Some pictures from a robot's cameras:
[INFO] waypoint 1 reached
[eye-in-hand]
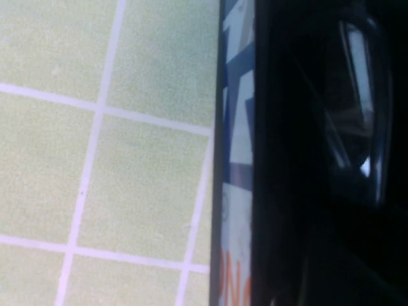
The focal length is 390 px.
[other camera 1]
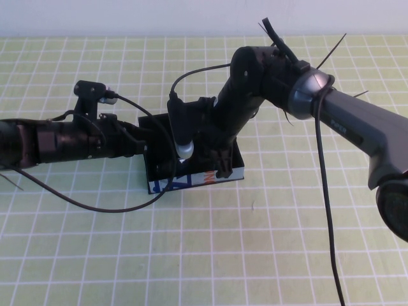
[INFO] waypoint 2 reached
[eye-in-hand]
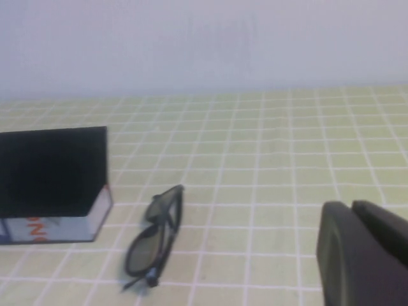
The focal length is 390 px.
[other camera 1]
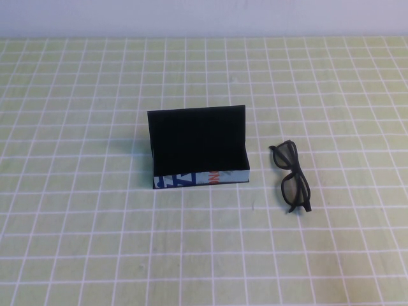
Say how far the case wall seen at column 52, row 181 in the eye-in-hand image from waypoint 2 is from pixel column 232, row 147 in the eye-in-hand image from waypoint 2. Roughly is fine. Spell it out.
twenty-five centimetres
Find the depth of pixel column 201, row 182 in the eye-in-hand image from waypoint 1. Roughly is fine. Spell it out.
fourteen centimetres
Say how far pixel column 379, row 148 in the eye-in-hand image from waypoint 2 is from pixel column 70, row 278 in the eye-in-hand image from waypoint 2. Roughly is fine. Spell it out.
forty-one centimetres
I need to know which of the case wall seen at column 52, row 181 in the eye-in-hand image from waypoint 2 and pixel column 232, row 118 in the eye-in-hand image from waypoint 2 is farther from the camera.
pixel column 232, row 118 in the eye-in-hand image from waypoint 2
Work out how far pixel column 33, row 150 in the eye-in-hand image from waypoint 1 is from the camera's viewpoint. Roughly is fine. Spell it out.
thirteen centimetres
